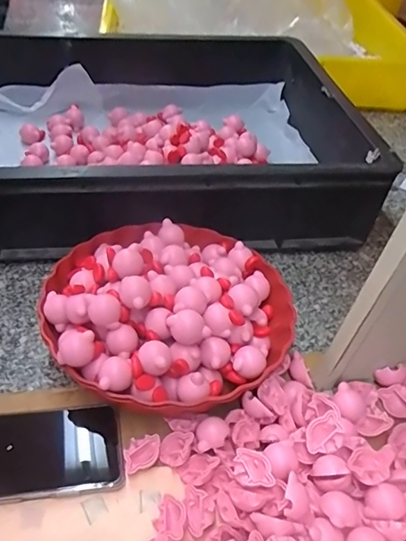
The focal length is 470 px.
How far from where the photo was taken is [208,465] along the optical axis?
1.213ft

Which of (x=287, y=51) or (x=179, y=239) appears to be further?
(x=287, y=51)

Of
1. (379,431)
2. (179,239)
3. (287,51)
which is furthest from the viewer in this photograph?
(287,51)

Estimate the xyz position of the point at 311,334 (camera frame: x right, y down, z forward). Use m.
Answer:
(0.118, 0.073, 0.522)

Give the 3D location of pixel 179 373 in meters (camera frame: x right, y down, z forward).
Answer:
(-0.020, 0.090, 0.398)

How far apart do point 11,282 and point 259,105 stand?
559 millimetres

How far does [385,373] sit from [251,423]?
0.135 metres

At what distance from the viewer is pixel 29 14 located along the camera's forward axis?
1179 millimetres

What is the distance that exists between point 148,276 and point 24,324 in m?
0.156

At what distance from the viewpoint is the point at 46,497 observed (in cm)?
34.8

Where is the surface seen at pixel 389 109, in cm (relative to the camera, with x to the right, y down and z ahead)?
(35.2, -30.0, 96.1)

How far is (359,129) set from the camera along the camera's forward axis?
23.75 inches

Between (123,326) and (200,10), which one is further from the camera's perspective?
(200,10)

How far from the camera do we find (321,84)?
70.2 centimetres

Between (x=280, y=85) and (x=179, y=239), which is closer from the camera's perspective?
(x=179, y=239)

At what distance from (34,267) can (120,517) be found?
307 mm

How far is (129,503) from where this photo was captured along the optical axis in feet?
1.160

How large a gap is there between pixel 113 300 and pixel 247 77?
1.916ft

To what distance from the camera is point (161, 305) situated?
42.2 cm

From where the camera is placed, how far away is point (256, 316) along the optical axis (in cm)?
47.3

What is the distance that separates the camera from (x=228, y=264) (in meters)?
0.499

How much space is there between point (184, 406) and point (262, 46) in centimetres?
66.7

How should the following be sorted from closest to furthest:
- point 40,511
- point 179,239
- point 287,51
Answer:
1. point 40,511
2. point 179,239
3. point 287,51
